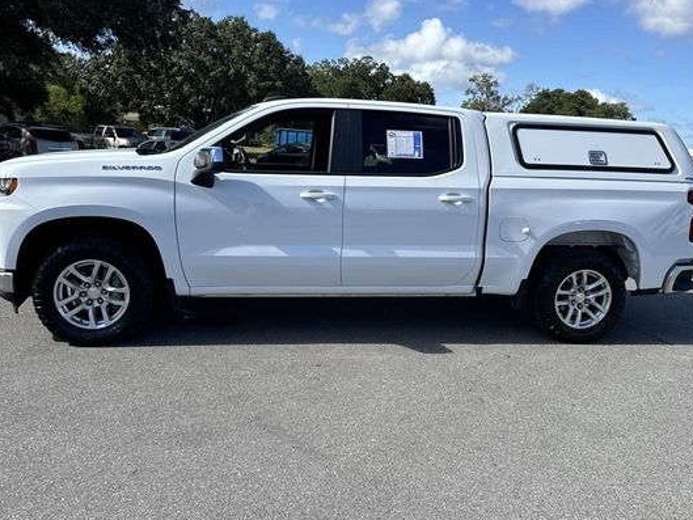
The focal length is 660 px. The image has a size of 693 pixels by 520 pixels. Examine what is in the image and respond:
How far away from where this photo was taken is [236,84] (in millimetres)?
44928

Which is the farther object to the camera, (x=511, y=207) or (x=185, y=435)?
(x=511, y=207)

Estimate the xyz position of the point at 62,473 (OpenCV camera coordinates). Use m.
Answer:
(-1.40, 1.05, 3.29)

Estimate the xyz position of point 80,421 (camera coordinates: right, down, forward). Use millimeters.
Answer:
(-1534, 929, 3844)

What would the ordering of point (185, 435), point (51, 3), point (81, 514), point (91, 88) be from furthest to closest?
point (91, 88)
point (51, 3)
point (185, 435)
point (81, 514)

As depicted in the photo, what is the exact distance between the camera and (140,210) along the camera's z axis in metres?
4.88

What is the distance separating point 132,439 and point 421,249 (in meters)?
2.61

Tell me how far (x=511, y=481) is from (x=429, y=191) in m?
2.47

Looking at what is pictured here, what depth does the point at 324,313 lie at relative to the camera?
20.5 feet

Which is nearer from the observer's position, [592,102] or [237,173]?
[237,173]

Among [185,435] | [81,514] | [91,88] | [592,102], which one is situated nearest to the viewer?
[81,514]

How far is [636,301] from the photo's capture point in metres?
7.38

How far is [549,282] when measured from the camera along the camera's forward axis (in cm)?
546

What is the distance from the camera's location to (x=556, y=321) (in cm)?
552

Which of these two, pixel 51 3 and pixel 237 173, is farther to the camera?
pixel 51 3

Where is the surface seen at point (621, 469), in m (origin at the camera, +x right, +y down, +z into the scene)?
(1.48, 1.12, 3.51)

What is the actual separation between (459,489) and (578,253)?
9.63 ft

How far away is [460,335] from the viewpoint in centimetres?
571

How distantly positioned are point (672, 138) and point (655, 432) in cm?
285

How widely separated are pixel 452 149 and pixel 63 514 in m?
3.75

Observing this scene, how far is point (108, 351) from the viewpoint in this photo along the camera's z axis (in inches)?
196

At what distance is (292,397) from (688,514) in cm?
232

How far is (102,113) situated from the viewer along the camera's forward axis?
2125 inches
